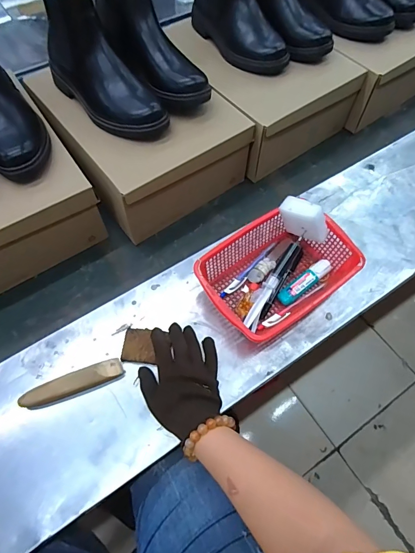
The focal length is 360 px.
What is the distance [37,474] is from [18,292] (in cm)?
28.0

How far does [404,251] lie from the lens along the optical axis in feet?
1.996

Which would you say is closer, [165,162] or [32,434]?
[32,434]

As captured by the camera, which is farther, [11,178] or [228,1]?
[228,1]

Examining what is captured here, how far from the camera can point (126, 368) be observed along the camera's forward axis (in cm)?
50.3

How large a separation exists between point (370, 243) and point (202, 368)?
1.195 ft

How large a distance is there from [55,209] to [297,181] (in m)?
0.444

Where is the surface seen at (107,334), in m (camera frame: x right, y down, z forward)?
(-0.148, 0.086, 0.533)

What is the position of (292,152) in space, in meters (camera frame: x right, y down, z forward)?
(0.163, -0.237, 0.688)

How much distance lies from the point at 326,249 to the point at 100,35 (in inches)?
18.29

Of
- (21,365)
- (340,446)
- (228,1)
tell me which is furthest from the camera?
(340,446)

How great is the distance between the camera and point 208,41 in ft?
2.296

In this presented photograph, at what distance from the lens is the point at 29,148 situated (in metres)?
0.516

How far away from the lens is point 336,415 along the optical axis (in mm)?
1211

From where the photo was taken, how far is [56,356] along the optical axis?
0.518 m

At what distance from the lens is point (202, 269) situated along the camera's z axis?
1.697 ft

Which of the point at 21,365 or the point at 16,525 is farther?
the point at 21,365

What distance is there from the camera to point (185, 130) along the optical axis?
1.930 feet

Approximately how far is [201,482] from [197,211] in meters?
0.432

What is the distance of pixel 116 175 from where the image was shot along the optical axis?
0.531 meters

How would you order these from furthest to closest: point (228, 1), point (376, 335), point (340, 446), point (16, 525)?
point (376, 335) > point (340, 446) > point (228, 1) > point (16, 525)

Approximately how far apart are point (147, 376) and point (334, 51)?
686mm

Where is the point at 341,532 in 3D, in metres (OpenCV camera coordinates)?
(0.111, 0.213, 0.299)
